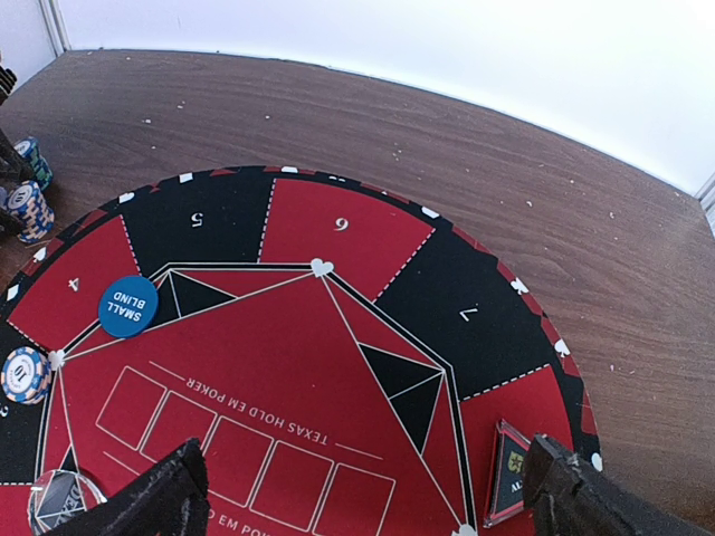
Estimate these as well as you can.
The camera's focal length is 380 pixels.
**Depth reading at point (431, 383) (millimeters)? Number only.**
231

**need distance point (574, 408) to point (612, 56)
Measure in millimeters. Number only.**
412

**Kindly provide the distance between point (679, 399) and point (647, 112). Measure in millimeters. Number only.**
371

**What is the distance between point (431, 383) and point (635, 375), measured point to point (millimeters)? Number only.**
183

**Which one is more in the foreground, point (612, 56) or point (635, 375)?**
point (635, 375)

